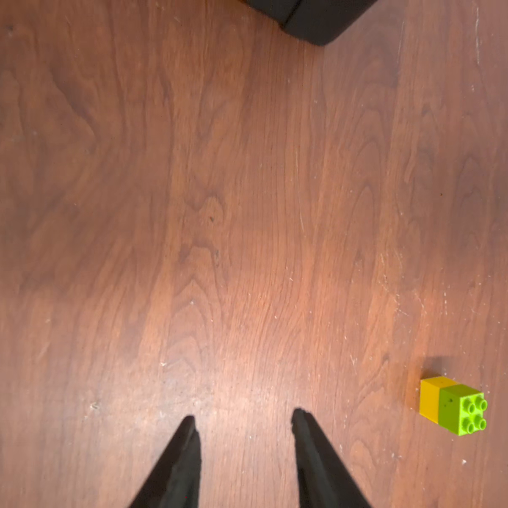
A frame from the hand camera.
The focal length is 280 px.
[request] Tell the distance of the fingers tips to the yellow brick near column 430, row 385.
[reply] The yellow brick near column 430, row 385 is 9.7 in away.
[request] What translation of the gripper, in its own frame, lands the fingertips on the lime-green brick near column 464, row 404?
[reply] You'd move 7.2 in right, 5.1 in down and 4.0 in forward.
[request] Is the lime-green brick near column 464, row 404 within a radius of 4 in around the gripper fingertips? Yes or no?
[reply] no
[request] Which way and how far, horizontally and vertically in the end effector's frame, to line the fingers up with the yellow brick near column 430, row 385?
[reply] The sideways and vertical offset from the gripper's axis to the yellow brick near column 430, row 385 is 6.5 in right and 5.3 in down.
